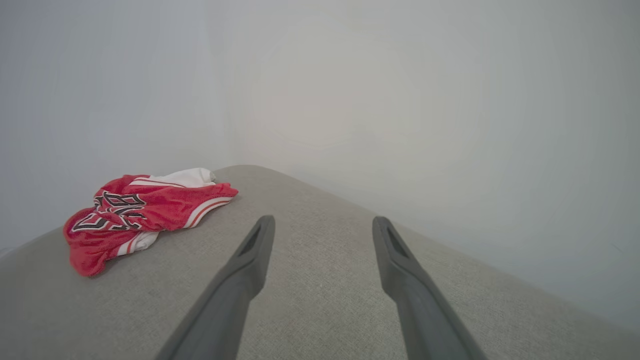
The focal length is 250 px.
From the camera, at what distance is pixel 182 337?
0.184ft

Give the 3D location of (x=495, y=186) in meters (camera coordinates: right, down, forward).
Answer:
(0.307, 0.011, 0.420)

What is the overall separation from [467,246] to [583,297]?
188 mm

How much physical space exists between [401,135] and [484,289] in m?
0.31

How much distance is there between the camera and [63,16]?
0.56m

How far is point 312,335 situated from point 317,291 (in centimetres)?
4.8

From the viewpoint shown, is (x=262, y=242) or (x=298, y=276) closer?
(x=262, y=242)

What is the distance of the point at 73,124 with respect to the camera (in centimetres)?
64.3

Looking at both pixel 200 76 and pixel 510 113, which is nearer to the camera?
pixel 510 113

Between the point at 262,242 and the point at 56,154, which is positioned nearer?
the point at 262,242

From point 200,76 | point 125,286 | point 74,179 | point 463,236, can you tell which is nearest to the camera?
point 125,286

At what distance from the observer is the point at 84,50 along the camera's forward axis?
608 millimetres

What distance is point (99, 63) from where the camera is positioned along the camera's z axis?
2.107 feet

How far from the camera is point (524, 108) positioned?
357mm

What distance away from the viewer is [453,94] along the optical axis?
411 mm

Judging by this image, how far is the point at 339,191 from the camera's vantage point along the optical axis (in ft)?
2.17

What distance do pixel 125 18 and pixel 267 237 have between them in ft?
2.91

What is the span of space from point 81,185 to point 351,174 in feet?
2.58

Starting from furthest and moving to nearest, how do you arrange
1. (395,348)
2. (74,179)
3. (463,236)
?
1. (74,179)
2. (463,236)
3. (395,348)

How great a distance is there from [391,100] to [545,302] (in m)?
0.39

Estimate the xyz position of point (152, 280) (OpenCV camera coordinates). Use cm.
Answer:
(-19.3, 11.7, 28.2)

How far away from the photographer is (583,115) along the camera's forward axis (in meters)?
0.32

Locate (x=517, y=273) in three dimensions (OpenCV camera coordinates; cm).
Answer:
(36.7, 17.2, 44.0)
